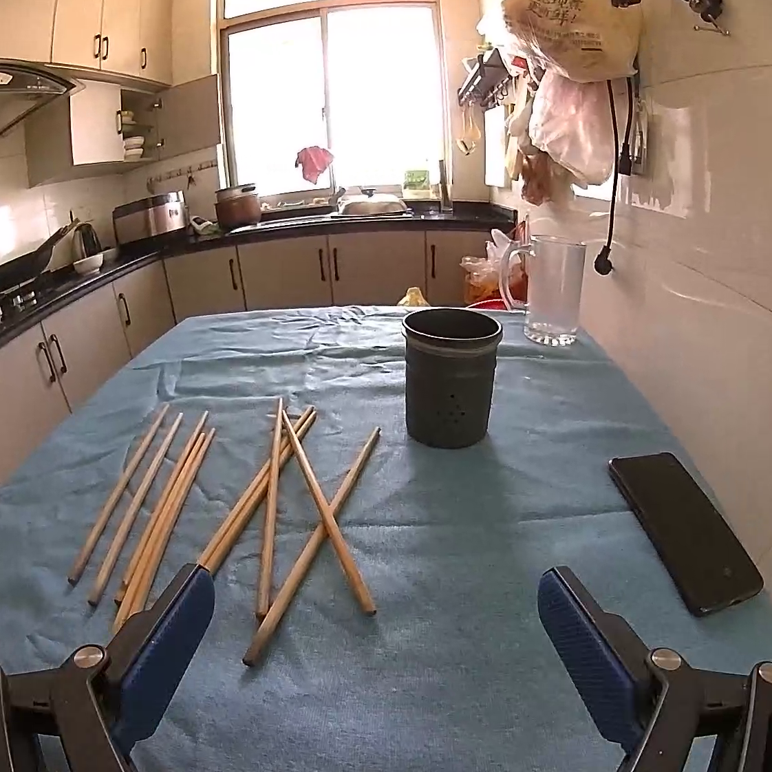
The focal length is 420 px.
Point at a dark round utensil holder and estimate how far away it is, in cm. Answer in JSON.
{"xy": [450, 345], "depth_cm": 30.1}
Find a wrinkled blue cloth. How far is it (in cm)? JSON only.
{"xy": [431, 730], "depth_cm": 16.9}
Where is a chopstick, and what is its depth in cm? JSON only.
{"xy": [281, 603], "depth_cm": 22.7}
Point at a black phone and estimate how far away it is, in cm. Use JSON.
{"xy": [713, 574], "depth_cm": 20.9}
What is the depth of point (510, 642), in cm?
20.6
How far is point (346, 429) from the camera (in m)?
0.387
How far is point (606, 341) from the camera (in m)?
0.736
